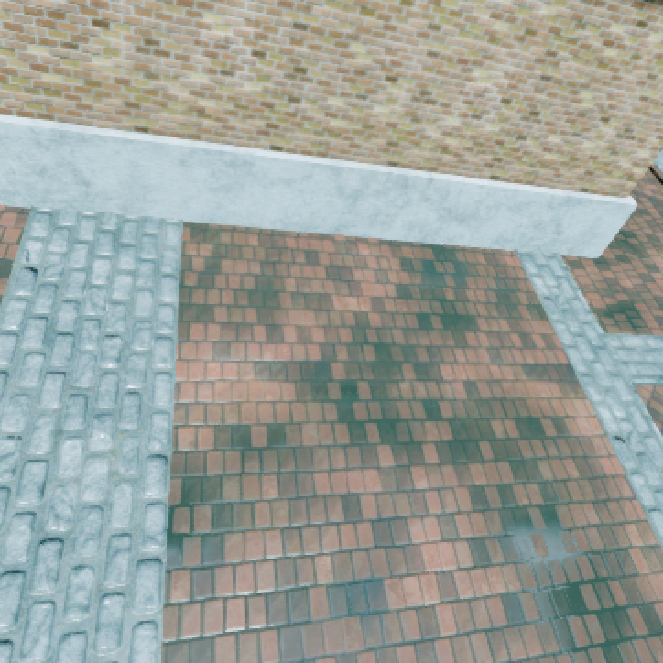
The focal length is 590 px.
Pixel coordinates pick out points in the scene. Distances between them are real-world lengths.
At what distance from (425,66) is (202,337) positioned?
300cm

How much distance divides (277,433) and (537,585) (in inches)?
85.6

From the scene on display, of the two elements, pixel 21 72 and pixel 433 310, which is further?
pixel 433 310

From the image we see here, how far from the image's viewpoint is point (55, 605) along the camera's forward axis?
3587 millimetres

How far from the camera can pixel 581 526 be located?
4626 mm

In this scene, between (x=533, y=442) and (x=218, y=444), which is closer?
(x=218, y=444)

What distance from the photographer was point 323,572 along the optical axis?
13.1ft

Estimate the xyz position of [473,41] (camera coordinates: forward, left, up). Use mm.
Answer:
(4722, -1225, 2498)

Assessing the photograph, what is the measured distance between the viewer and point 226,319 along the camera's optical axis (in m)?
5.13

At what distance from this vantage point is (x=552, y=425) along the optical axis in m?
5.19

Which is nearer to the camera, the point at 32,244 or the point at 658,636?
the point at 658,636

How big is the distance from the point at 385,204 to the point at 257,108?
64.0 inches

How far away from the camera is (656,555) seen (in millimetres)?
4611

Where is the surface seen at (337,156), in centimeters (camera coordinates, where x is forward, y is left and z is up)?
(550, -8, 170)

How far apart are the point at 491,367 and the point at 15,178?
14.9ft

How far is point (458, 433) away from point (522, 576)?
1156 mm

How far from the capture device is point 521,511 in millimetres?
4593

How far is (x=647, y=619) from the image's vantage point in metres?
4.27

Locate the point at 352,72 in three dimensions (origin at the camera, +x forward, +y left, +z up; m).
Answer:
(4.83, -0.19, 2.23)

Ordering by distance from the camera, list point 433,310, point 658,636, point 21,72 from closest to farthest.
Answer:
point 658,636 → point 21,72 → point 433,310

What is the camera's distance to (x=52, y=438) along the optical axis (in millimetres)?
4164

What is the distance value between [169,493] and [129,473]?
0.98 feet

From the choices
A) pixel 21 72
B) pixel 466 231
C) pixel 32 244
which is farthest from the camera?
pixel 466 231
